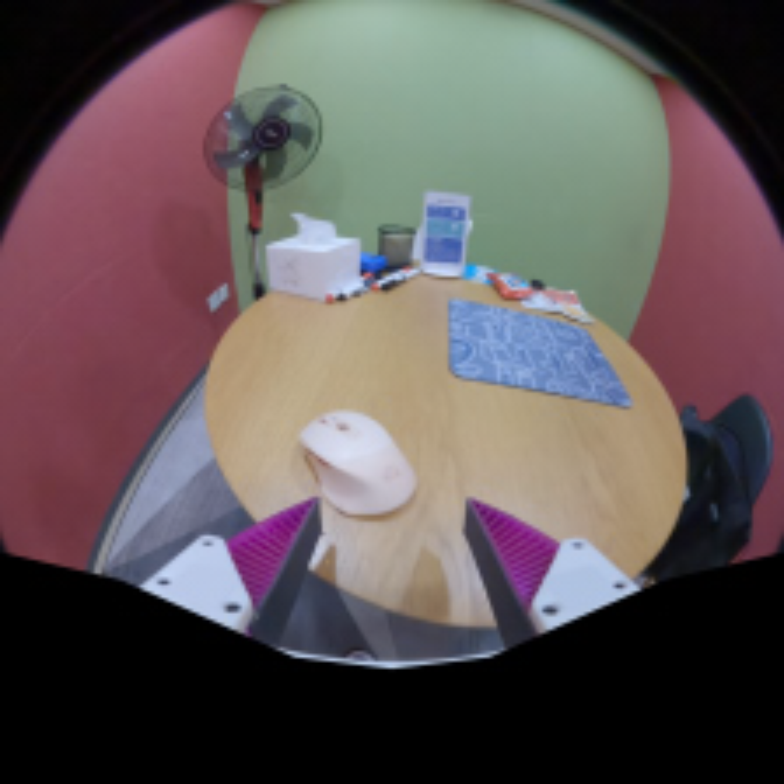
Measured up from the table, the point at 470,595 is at 0 cm.
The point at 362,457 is 4 cm above the table.
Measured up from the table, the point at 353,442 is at 4 cm.
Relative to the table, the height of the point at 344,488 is 2 cm.
